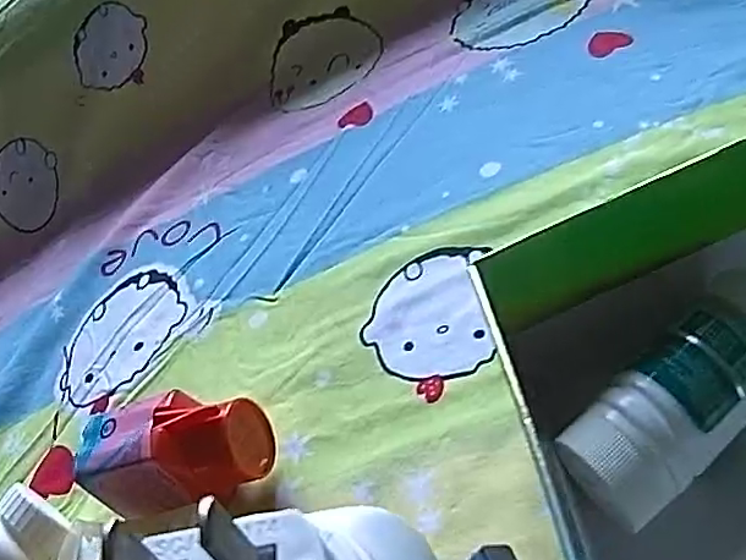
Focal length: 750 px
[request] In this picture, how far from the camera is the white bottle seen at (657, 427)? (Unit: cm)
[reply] It's 19.1 cm away.
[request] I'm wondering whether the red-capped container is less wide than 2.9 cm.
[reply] no
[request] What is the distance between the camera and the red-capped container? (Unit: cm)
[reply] Roughly 29.1 cm.
